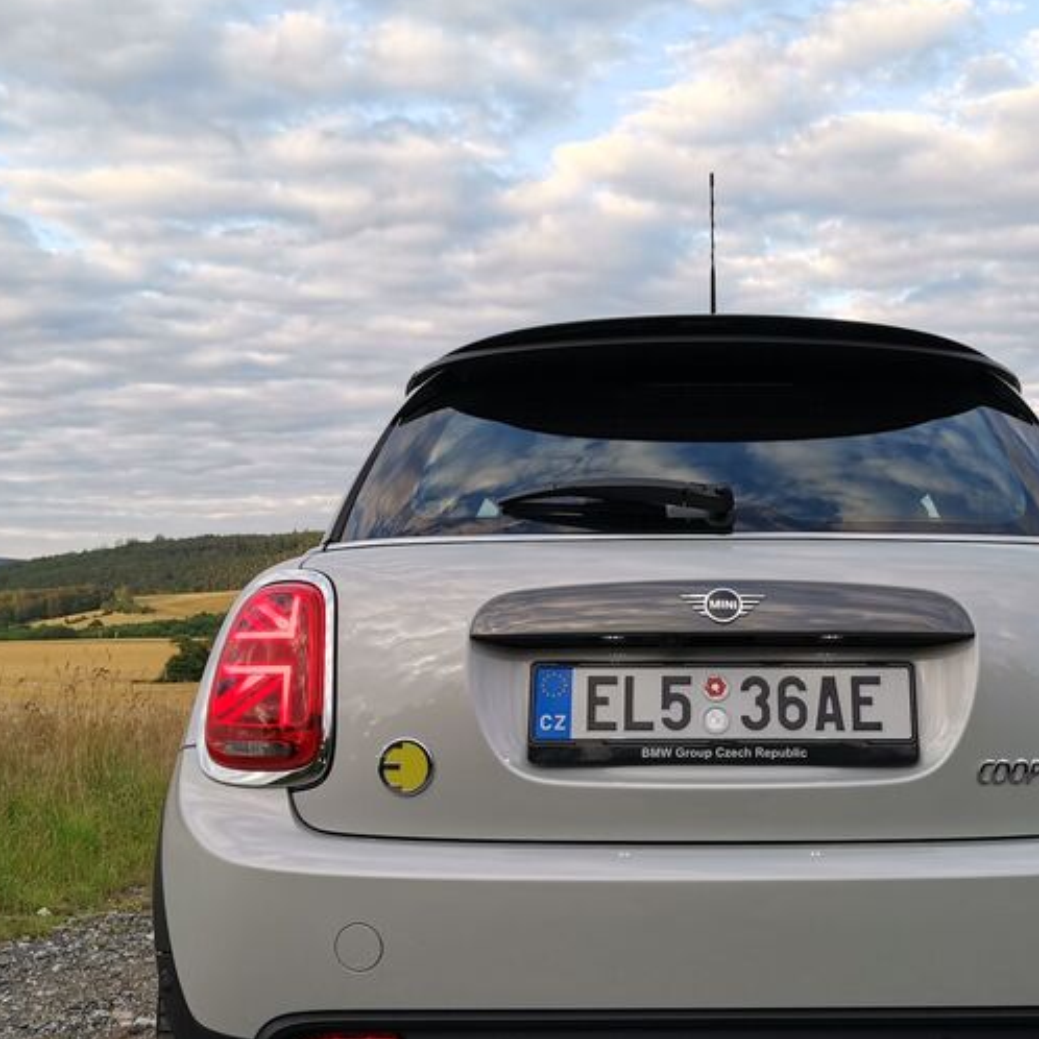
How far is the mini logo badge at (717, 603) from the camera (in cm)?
180.0
